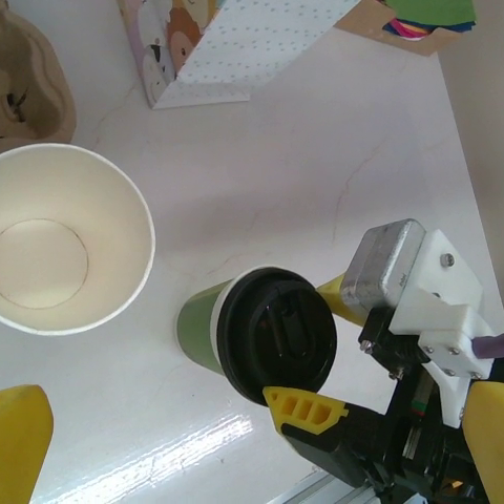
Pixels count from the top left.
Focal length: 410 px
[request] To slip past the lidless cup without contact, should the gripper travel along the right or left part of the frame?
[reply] right
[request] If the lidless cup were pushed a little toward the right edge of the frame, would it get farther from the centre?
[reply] no
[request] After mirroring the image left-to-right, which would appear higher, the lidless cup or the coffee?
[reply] the lidless cup
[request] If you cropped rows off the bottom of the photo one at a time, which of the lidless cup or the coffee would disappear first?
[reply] the coffee
